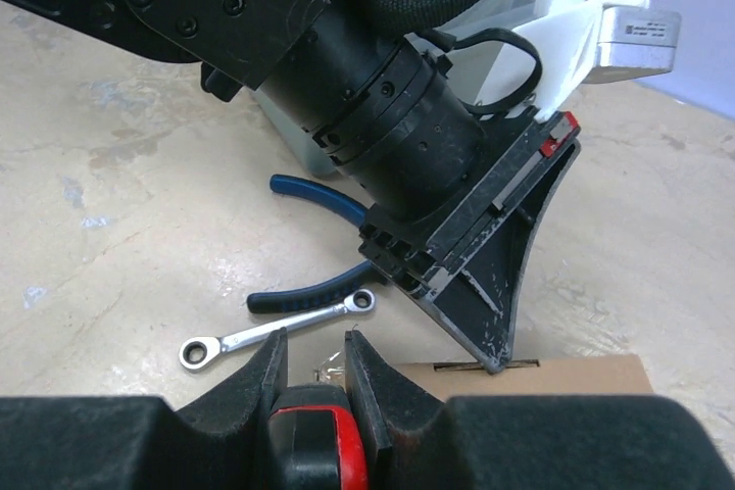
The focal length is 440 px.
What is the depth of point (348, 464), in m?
0.083
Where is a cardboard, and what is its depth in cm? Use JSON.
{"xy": [611, 373], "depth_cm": 24.1}
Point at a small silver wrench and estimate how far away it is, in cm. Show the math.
Location: (202, 349)
Opposite edges: (180, 359), (372, 293)
Size in pixels = √((372 - 180)² + (359 - 293)²) = 203 px
Real size ≈ 13.8 cm
Distance from the camera = focal length × real size / size in pixels = 440 × 13.8 / 203 = 29.9 cm
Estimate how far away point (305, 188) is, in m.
0.355
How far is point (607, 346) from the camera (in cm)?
31.4
